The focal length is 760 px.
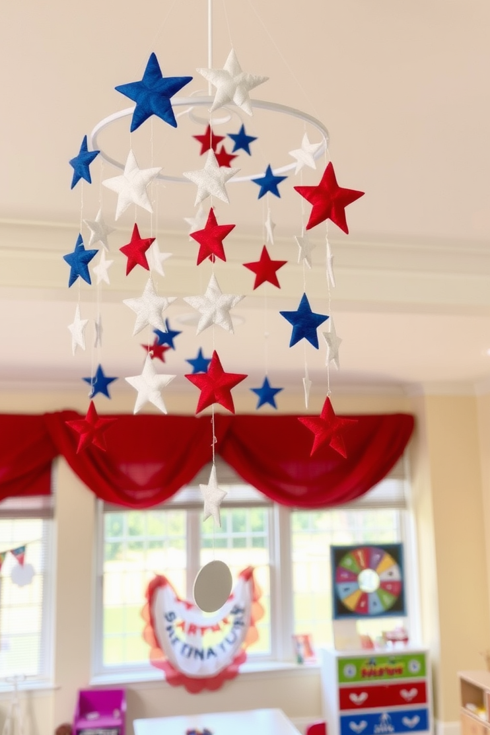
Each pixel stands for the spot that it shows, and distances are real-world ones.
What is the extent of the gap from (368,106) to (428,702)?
16.1 ft

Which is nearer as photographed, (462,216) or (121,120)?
(121,120)

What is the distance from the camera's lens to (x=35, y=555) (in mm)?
5377

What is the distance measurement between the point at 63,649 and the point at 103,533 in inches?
32.7

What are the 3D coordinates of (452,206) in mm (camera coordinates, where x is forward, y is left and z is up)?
(2355, -635, 493)

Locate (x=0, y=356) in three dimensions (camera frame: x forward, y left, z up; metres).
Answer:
(4.46, 1.45, 0.06)

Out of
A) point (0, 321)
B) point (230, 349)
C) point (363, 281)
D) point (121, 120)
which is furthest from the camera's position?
point (230, 349)

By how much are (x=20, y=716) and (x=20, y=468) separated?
164cm

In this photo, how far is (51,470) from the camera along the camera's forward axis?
540 cm

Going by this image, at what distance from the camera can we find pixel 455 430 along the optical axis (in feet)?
19.3

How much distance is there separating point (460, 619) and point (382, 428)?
1505 mm

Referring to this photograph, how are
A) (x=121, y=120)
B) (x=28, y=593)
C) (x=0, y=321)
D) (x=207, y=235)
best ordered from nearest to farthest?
(x=207, y=235) < (x=121, y=120) < (x=0, y=321) < (x=28, y=593)

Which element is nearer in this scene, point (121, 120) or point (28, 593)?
point (121, 120)

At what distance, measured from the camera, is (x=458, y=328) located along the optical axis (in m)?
3.82

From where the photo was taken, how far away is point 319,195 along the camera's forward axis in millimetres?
1179

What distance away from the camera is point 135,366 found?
195 inches

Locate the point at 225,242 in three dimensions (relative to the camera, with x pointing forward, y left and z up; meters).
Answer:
(2.59, 0.07, 0.43)

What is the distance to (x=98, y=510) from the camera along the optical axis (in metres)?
5.51

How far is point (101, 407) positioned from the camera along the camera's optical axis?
18.4 feet

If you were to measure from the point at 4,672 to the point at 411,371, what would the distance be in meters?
3.52

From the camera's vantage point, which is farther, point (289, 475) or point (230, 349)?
point (289, 475)

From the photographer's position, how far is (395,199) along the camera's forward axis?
2.29 metres

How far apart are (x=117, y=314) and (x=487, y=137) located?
1805 millimetres
